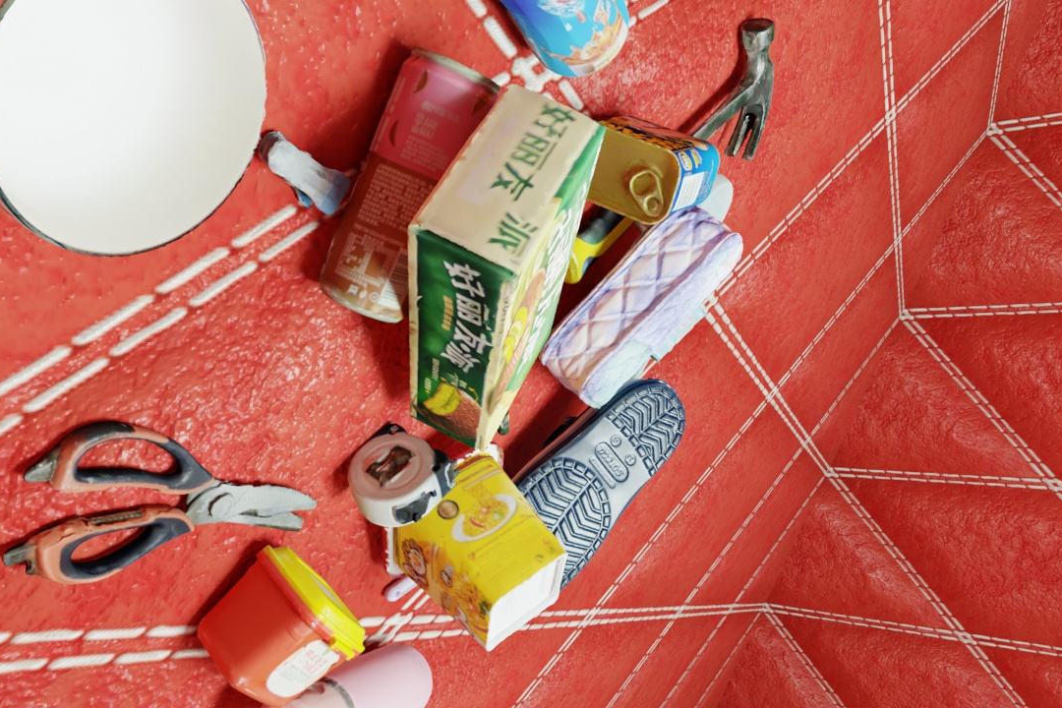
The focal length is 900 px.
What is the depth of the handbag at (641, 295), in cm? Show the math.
Edges: (721, 222), (566, 388)
Actual span ≈ 19.7 cm
Span in pixels = √((721 − 566)² + (388 − 222)²) = 227 px
Distance from the camera = focal length × actual span ÷ span in pixels = 900 × 19.7 ÷ 227 = 78.1 cm
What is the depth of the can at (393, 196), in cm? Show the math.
Edges: (457, 62), (351, 309)
Actual span ≈ 15.5 cm
Span in pixels = √((457 − 351)² + (309 − 62)²) = 269 px
Distance from the camera = focal length × actual span ÷ span in pixels = 900 × 15.5 ÷ 269 = 51.9 cm
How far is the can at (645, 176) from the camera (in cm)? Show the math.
Edges: (598, 158), (709, 192)
Actual span ≈ 8.9 cm
Span in pixels = √((709 − 598)² + (192 − 158)²) = 116 px
Distance from the camera = focal length × actual span ÷ span in pixels = 900 × 8.9 ÷ 116 = 69.1 cm
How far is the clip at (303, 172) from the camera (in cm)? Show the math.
Edges: (257, 146), (343, 201)
Actual span ≈ 5.3 cm
Span in pixels = √((343 − 257)² + (201 − 146)²) = 102 px
Distance from the camera = focal length × actual span ÷ span in pixels = 900 × 5.3 ÷ 102 = 46.8 cm
